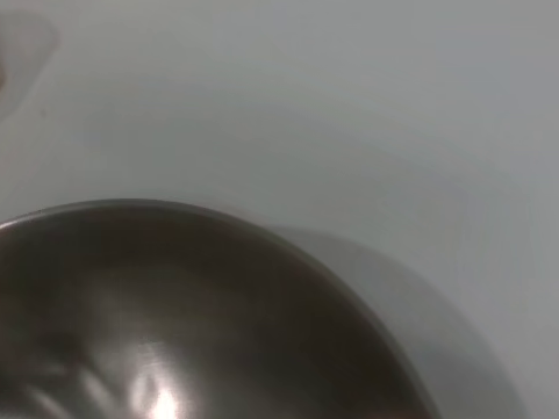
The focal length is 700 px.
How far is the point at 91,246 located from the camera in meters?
0.261

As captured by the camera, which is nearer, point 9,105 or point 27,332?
point 27,332

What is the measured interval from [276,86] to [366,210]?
7.7cm

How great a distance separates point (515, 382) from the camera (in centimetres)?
26.8

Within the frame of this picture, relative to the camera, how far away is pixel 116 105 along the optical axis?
339mm

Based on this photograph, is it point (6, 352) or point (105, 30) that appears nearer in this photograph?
point (6, 352)

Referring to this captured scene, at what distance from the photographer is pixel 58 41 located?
0.359m

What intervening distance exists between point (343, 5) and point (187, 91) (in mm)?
88

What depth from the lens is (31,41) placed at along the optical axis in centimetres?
36.1

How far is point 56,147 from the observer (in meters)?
0.334

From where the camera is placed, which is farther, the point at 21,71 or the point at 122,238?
the point at 21,71

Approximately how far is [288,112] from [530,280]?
0.422 ft

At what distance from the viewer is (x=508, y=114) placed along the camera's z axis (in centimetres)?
31.0

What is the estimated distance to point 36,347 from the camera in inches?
10.57

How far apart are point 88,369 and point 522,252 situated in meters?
0.177

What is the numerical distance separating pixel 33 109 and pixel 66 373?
13.7 centimetres

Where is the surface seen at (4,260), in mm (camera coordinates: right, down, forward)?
(-99, 18, 258)

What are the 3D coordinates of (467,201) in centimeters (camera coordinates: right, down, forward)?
(8.0, -0.3, 29.7)

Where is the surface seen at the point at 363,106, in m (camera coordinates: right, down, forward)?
(0.038, -0.048, 0.321)

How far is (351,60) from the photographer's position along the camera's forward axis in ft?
1.087

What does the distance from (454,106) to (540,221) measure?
64 mm
